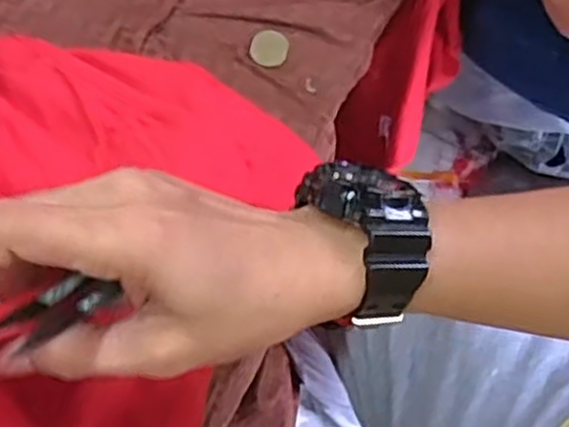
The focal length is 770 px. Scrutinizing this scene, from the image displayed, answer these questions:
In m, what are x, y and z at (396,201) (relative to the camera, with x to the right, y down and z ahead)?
(0.044, -0.005, 0.304)

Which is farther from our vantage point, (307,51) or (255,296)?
(307,51)

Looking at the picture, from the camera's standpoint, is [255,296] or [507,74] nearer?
[255,296]

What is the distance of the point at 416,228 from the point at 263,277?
0.066 metres

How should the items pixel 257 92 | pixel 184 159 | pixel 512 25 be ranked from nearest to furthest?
pixel 184 159 → pixel 257 92 → pixel 512 25

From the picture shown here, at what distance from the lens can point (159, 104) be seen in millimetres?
487

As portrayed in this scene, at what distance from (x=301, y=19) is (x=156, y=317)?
1.115 ft

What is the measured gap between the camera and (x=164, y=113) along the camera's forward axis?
0.483 m

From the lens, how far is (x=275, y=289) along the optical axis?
28.3cm

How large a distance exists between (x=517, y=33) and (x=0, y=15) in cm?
47.4

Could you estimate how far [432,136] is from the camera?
1.284 metres

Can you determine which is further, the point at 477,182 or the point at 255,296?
the point at 477,182

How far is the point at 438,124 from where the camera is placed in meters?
1.287

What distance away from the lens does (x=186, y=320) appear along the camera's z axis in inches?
10.76

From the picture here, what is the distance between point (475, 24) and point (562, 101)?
13.3 centimetres

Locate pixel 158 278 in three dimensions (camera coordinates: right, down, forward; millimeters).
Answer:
(-43, 22, 262)

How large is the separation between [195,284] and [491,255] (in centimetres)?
13.0

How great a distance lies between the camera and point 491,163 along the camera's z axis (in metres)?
1.250

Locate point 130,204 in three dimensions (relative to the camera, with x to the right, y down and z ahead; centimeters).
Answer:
(-5.2, -0.3, 26.2)

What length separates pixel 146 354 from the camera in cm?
27.3

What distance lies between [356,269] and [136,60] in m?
0.285

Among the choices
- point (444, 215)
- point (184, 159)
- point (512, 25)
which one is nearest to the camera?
point (444, 215)

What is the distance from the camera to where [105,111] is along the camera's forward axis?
19.17 inches
